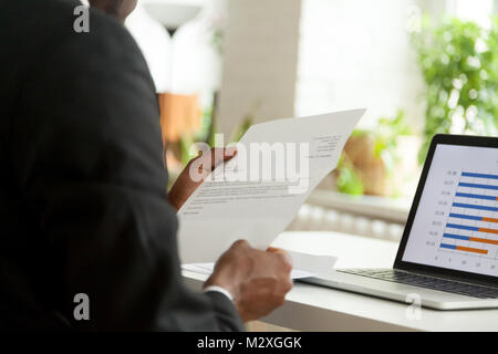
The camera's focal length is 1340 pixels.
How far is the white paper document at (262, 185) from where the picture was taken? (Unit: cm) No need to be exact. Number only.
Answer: 188
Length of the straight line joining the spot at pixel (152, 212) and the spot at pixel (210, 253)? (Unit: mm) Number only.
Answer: 406
